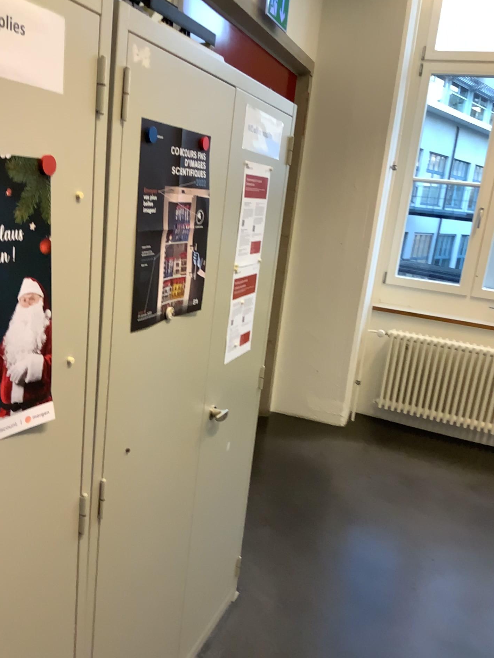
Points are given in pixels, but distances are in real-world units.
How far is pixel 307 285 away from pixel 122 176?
303cm

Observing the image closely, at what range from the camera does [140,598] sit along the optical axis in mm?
1475

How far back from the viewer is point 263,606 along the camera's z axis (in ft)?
7.30

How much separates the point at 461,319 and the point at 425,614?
2.28 m

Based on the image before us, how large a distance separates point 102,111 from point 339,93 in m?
3.07

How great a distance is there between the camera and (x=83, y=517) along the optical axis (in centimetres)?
112

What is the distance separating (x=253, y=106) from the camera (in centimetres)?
153

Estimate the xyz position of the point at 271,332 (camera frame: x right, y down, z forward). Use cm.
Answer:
(18, 3, 398)

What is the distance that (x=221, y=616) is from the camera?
215cm

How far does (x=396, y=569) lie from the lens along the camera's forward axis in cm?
253

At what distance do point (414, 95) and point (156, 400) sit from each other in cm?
348

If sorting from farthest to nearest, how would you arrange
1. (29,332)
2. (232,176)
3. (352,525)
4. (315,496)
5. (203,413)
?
1. (315,496)
2. (352,525)
3. (203,413)
4. (232,176)
5. (29,332)

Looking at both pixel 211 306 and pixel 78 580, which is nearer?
pixel 78 580

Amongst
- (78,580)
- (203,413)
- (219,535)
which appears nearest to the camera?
(78,580)

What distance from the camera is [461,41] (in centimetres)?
383

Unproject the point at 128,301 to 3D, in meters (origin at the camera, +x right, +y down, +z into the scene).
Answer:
(-0.24, -0.06, 1.12)

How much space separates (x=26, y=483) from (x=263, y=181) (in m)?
1.12

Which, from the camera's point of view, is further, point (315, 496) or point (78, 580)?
point (315, 496)

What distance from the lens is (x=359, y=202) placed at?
3.73 meters

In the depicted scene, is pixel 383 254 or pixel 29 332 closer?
pixel 29 332

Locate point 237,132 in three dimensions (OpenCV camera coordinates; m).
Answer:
(-0.03, -0.53, 1.48)

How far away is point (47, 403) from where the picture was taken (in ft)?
3.02

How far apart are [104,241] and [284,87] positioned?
273cm
